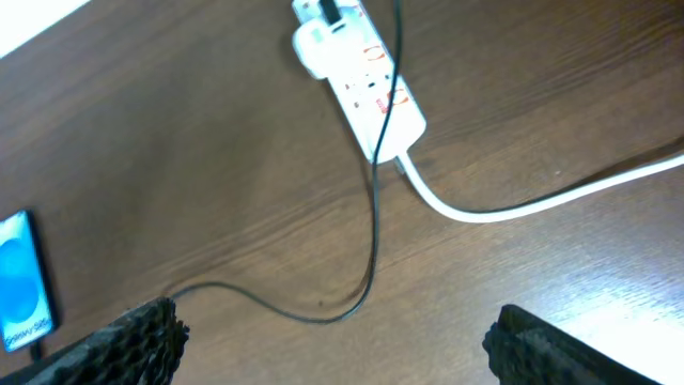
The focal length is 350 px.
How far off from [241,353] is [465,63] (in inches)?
15.08

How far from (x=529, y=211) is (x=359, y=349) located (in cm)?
20.9

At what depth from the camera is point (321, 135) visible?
0.38m

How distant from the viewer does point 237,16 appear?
0.43m

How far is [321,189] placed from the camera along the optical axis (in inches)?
14.61

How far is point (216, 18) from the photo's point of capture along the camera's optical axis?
43.5 centimetres

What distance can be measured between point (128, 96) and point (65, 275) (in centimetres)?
23.4

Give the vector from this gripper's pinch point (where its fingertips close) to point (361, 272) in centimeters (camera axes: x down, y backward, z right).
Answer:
(4.6, -25.4, 2.3)

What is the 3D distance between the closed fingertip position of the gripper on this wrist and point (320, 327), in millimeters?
274

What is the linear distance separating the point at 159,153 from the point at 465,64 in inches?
14.37

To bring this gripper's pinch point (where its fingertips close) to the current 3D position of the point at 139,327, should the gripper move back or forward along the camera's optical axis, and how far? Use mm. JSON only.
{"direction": "back", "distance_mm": 18}

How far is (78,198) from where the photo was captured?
0.43m

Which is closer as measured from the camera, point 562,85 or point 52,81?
point 562,85

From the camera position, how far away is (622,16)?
0.34 metres

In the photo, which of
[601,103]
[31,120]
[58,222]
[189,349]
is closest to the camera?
[601,103]

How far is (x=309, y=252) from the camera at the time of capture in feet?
1.19

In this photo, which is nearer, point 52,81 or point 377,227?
point 377,227

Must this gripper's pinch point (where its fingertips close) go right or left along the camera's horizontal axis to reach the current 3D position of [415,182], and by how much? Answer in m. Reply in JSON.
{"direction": "right", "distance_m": 0.074}

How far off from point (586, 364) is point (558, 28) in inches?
15.40

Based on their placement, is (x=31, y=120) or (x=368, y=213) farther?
(x=31, y=120)

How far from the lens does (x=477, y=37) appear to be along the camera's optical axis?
1.192 feet

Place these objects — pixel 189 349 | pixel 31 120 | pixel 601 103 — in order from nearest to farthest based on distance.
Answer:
pixel 601 103 → pixel 189 349 → pixel 31 120

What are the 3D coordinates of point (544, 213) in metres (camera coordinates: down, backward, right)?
(0.021, -0.324, 0.194)

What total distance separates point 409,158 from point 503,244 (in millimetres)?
122

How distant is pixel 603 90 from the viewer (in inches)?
13.01

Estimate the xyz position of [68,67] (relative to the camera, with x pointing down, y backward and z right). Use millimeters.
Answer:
(-169, -471, -371)

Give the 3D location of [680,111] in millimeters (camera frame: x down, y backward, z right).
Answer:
(-73, -315, 312)
